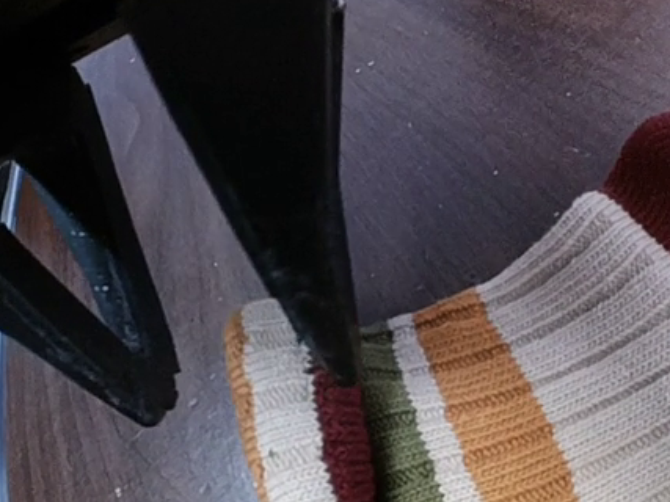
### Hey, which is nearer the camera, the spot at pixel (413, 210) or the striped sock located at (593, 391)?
The striped sock located at (593, 391).

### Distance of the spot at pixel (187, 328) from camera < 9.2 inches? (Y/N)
Y.

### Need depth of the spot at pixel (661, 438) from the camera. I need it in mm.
About 80 millimetres.

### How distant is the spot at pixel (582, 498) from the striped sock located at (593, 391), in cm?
About 2.1 centimetres.

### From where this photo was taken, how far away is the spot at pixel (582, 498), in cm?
About 8.0 centimetres.

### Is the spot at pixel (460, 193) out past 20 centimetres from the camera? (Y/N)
N.

